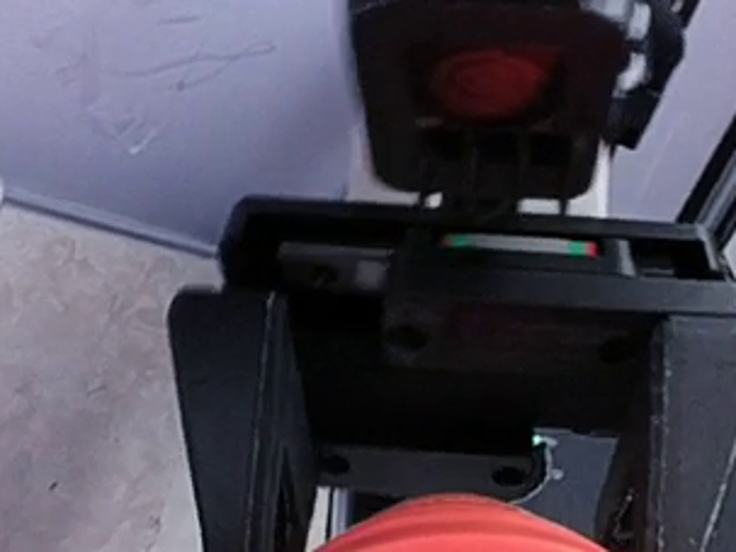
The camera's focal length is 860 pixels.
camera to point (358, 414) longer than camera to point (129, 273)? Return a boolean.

False

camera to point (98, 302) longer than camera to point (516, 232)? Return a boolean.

True

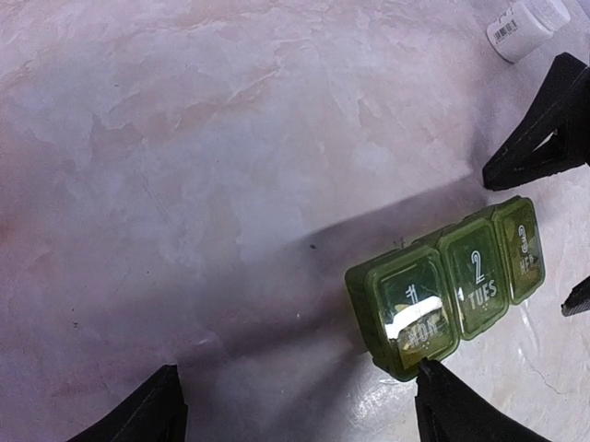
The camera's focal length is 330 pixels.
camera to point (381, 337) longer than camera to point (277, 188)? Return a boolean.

False

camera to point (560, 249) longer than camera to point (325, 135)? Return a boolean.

True

